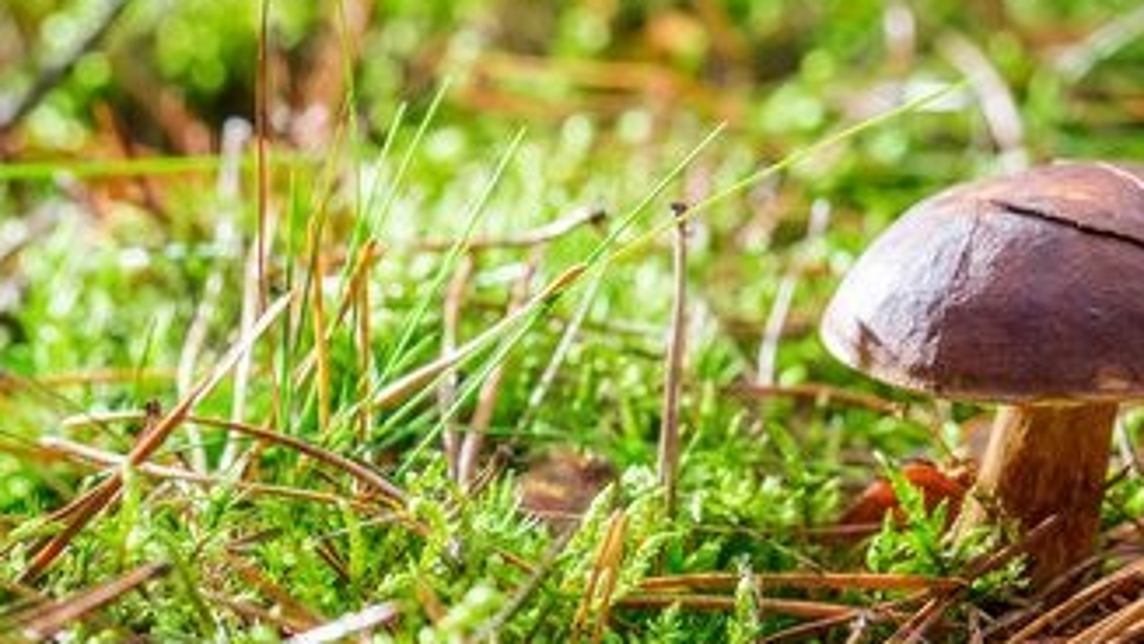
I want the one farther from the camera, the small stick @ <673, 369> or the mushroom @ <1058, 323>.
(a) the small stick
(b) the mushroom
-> (a) the small stick
